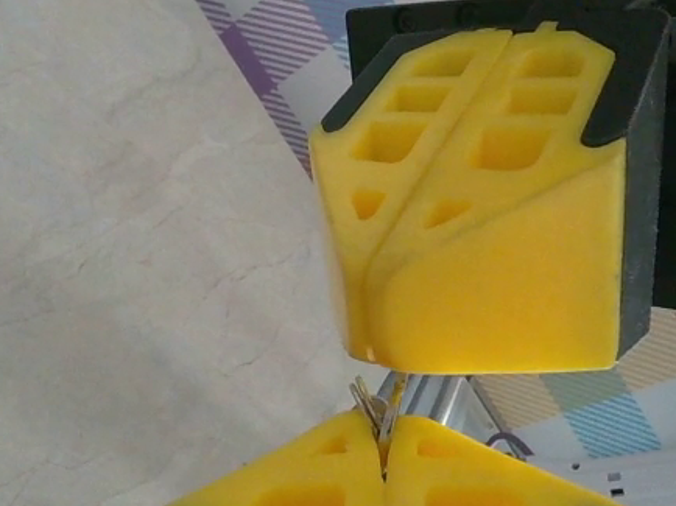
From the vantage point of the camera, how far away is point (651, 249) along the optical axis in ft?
0.322

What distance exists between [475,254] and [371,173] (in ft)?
0.071

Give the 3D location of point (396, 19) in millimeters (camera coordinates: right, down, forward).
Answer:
(14, -55, 141)

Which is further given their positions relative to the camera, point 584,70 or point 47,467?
point 47,467

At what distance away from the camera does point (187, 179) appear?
525 millimetres

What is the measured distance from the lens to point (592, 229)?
76 mm

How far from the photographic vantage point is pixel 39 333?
14.78 inches

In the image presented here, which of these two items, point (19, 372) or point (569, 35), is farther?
point (19, 372)

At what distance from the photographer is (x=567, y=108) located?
0.087m

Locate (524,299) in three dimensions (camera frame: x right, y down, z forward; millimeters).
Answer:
(24, 6, 77)

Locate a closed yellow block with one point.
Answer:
(492, 203)

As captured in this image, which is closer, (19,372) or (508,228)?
(508,228)

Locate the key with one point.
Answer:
[366,400]

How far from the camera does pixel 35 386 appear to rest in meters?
0.361

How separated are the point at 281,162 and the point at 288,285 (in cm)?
14.4

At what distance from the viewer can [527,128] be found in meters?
0.084

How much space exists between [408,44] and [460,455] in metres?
0.076

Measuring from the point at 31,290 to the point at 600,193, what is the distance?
1.241 ft

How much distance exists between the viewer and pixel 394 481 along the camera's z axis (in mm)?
72
